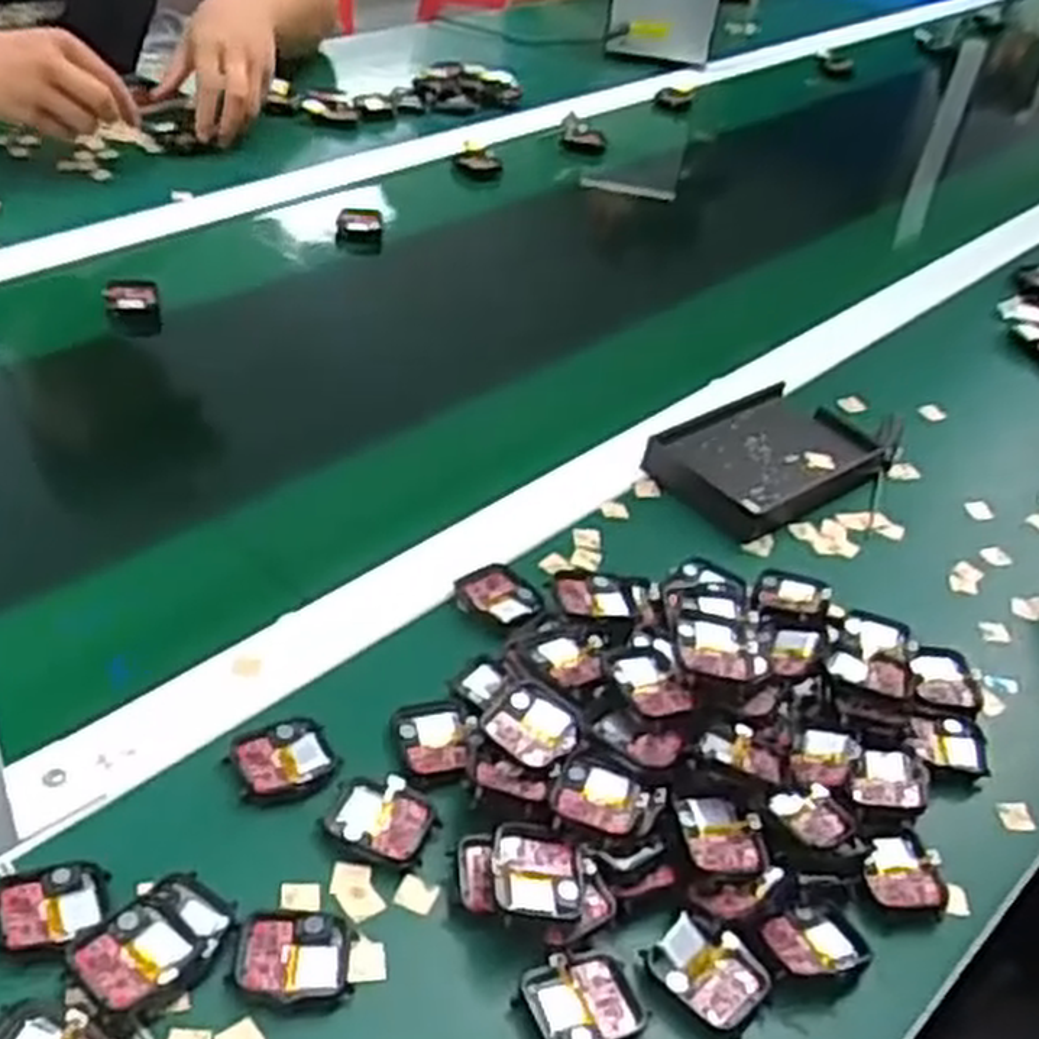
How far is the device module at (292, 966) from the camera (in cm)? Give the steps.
Edges: (232, 960), (349, 960)
Real size: about 4.5 cm
Size in pixels = 349 - 232 = 117 px
Focal length: about 1150 px
Depth = focal length * real size / size in pixels = 1150 * 4.5 / 117 = 44.2 cm
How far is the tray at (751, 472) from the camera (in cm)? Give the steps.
Edges: (642, 467), (889, 459)
Real size: about 15.9 cm
Size in pixels = sqrt((889 - 642)^2 + (467 - 459)^2) = 247 px
Depth = focal length * real size / size in pixels = 1150 * 15.9 / 247 = 74.0 cm
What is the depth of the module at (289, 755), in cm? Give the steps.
Edges: (239, 782), (327, 740)
Real size: about 4.4 cm
Size in pixels = sqrt((327 - 239)^2 + (782 - 740)^2) = 98 px
Depth = focal length * real size / size in pixels = 1150 * 4.4 / 98 = 51.6 cm
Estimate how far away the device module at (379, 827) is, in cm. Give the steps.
Edges: (340, 794), (426, 842)
Real size: about 4.3 cm
Size in pixels = sqrt((426 - 340)^2 + (842 - 794)^2) = 98 px
Depth = focal length * real size / size in pixels = 1150 * 4.3 / 98 = 50.5 cm
